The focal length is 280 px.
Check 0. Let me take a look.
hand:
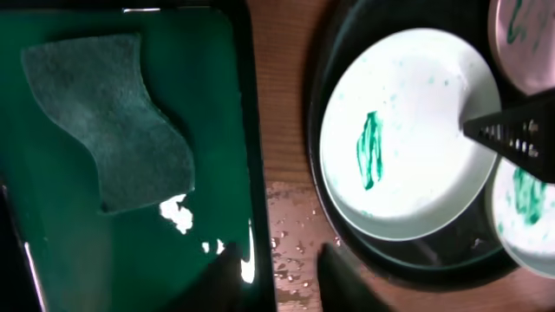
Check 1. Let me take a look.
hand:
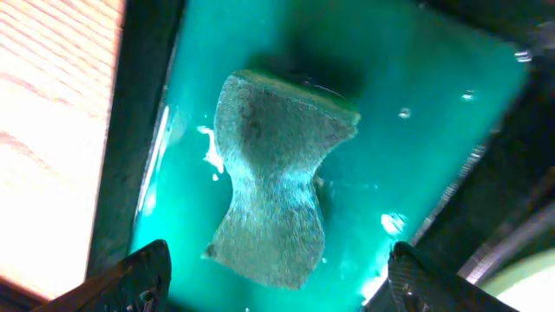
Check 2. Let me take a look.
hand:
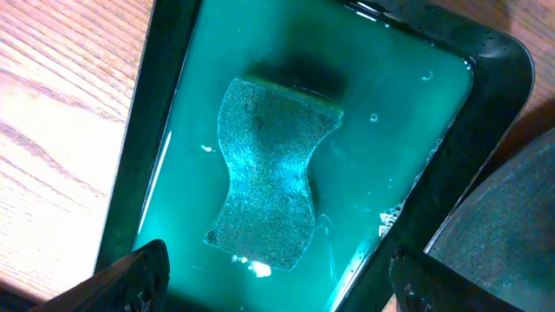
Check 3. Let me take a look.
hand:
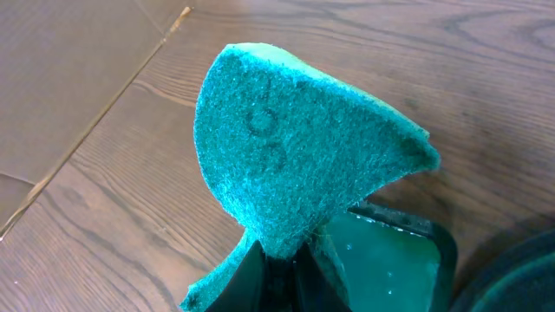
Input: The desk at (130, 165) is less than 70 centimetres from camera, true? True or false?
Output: True.
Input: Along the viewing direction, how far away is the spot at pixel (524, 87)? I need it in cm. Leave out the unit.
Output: 32.0
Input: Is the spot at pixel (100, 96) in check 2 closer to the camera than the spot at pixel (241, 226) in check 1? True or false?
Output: False.
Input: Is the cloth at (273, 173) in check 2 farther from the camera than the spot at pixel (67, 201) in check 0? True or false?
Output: False.
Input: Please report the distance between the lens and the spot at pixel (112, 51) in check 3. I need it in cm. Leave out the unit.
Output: 53.5
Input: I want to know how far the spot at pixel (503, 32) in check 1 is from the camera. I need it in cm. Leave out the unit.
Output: 12.9
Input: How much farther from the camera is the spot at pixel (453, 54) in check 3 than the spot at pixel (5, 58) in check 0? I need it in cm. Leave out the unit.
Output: 18.4
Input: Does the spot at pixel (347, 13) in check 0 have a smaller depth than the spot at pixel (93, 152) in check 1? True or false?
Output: False.
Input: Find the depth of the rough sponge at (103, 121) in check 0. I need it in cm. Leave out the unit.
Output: 18.2
